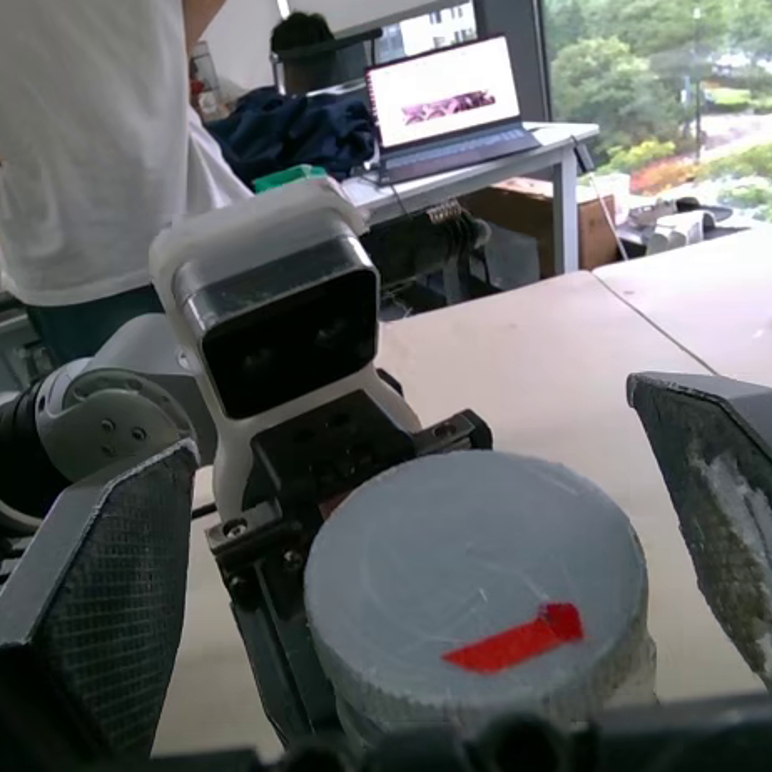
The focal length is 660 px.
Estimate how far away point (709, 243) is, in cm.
63.2
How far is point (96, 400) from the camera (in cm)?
24.1
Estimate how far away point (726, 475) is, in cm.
7.6
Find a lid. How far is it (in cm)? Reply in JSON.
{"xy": [470, 577], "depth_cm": 7.9}
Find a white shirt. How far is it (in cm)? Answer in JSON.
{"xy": [29, 152], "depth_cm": 91.5}
